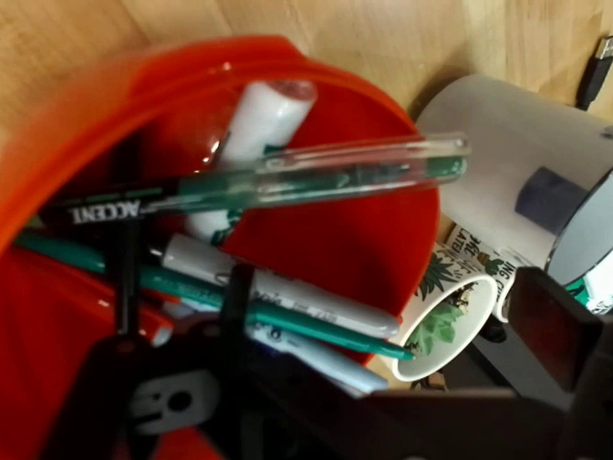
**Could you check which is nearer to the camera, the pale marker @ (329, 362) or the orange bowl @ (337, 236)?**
pale marker

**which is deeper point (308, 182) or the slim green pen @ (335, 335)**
slim green pen @ (335, 335)

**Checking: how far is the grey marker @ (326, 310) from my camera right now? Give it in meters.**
0.150

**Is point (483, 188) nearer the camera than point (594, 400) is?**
no

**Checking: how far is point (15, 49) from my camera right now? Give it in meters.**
0.136

